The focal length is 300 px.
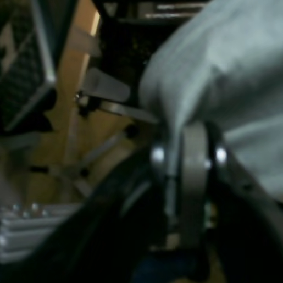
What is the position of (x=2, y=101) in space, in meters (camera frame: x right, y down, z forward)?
(-0.182, -0.052, 0.431)

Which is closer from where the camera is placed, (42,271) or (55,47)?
(42,271)

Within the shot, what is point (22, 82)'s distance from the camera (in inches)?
15.61

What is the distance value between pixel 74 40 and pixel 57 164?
714 mm

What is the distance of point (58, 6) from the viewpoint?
0.38 meters

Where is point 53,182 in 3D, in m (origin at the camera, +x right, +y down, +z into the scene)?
(-0.436, 0.209, 1.575)

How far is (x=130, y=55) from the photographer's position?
1.04 metres

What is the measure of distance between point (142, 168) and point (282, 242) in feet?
0.15

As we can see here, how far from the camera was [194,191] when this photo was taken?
93mm

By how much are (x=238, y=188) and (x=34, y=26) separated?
0.38 metres

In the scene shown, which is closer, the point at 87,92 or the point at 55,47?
the point at 55,47

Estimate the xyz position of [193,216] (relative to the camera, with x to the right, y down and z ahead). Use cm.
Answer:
(1.7, 2.5, 9.6)

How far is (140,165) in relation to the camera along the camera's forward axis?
9.5cm

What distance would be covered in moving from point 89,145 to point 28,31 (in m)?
1.27

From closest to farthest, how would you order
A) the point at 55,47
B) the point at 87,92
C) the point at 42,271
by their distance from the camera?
the point at 42,271, the point at 55,47, the point at 87,92

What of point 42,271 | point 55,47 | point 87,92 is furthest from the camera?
point 87,92

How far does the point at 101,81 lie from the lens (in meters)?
0.98

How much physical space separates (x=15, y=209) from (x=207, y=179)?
0.43 m

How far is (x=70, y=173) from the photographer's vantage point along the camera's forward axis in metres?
1.57

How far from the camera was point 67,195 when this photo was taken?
5.210 ft

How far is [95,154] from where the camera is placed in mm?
1568

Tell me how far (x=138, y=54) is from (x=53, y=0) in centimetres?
64.5
